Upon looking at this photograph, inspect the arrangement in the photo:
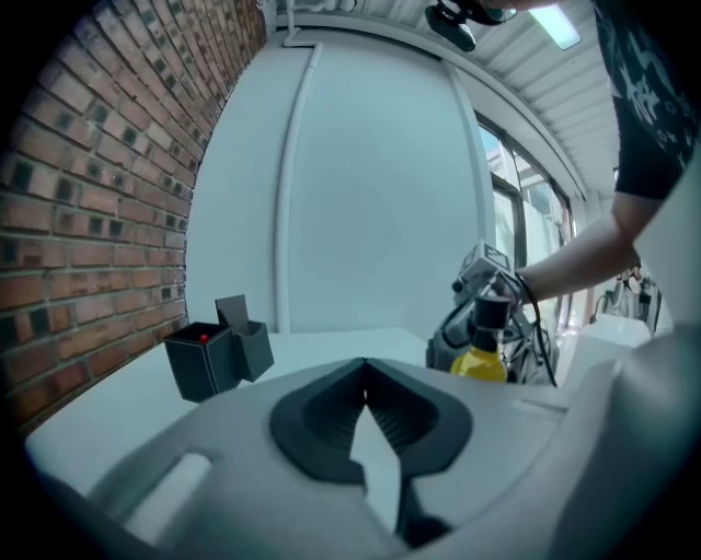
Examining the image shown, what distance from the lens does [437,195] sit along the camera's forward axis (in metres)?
0.617

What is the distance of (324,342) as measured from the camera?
0.466 meters

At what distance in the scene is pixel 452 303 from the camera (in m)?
0.660

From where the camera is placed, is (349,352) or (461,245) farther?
(461,245)

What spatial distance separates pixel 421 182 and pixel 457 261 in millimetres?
372

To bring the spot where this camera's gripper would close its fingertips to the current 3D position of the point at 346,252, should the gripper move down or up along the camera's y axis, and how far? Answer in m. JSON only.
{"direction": "up", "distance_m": 0.139}

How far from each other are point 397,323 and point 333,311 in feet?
0.814

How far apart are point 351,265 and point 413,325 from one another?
1.136 ft

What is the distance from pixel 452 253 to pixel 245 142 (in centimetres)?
94.8

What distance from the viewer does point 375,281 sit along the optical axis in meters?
0.587

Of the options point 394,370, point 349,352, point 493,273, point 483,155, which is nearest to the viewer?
point 394,370

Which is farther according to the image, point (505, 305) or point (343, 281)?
point (343, 281)

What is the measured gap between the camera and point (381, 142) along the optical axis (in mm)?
559

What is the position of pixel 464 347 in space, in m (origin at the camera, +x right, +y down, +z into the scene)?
(0.123, 0.080, 0.159)

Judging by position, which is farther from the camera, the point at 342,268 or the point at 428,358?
the point at 342,268

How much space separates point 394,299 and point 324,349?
31.5 cm

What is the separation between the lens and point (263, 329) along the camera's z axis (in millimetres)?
316

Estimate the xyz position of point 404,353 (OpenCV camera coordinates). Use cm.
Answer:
(12.9, 20.5, 40.8)

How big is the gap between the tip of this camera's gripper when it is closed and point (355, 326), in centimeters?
48.9

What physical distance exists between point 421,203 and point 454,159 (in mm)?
351

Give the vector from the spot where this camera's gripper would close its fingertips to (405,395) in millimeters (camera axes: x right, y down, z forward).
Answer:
(15, 2, -44)

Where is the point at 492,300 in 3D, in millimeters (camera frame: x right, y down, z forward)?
(113, 19, 114)

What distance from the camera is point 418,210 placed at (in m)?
0.604

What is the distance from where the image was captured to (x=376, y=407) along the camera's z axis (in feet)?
0.294

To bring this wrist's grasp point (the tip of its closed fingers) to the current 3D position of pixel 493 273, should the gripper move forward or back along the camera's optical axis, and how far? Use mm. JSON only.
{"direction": "forward", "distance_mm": 84}

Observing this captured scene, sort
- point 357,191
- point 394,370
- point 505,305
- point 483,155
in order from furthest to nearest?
1. point 483,155
2. point 357,191
3. point 505,305
4. point 394,370

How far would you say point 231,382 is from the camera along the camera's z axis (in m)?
0.216
